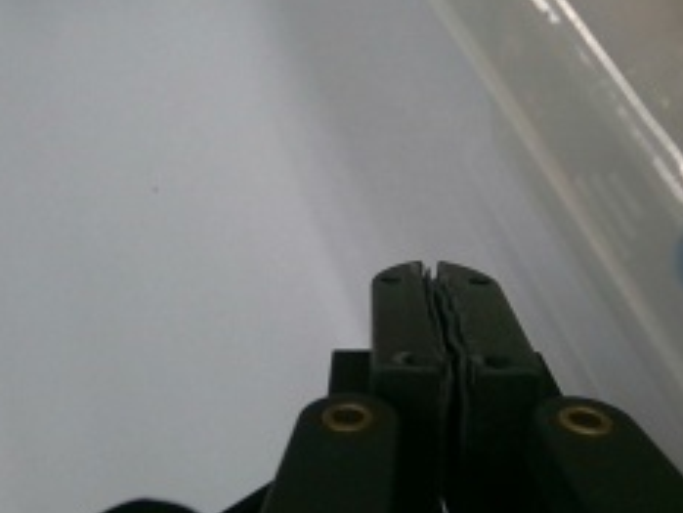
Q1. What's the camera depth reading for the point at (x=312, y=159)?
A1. Approx. 20.4 cm

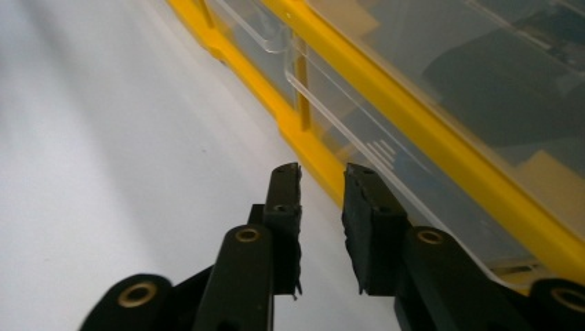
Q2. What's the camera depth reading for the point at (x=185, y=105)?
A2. Approx. 24.5 cm

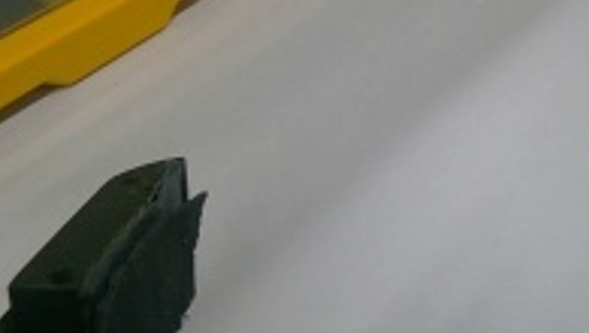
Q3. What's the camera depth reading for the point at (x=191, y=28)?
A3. Approx. 29.2 cm

